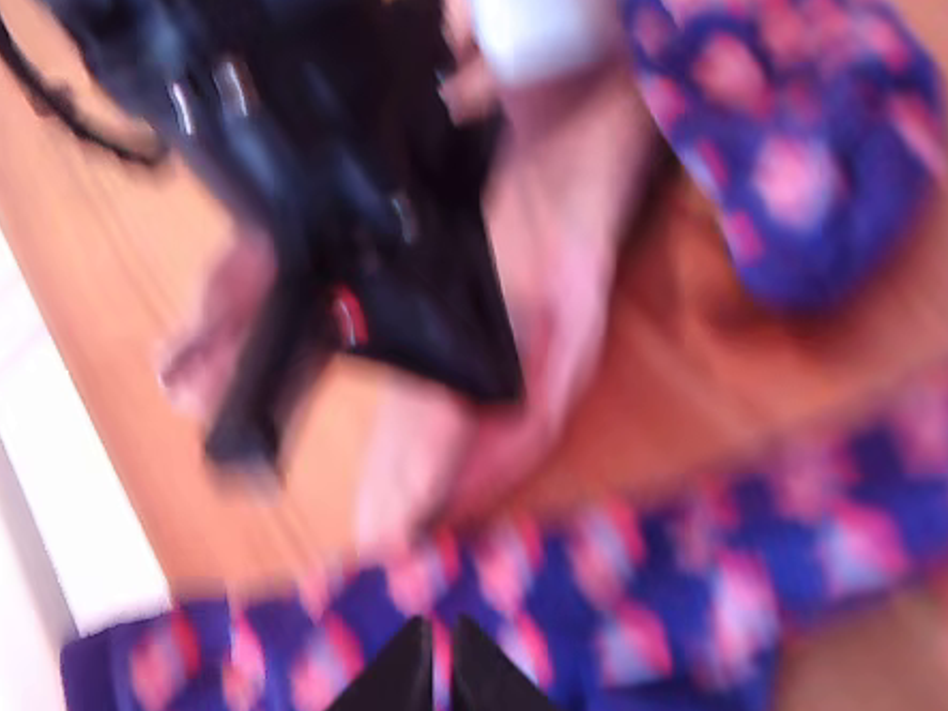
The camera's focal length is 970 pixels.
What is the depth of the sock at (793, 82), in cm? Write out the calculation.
Actual size ≈ 6.8 cm
Opposite edges: (672, 146), (903, 24)
Size in the image = √((903 - 672)² + (146 - 24)²) = 261 px
Distance from the camera = focal length · actual size / size in the image = 970 · 6.8 / 261 = 25.3 cm
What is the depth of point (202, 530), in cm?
33.6
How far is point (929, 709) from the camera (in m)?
0.226
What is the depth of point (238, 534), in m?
0.329
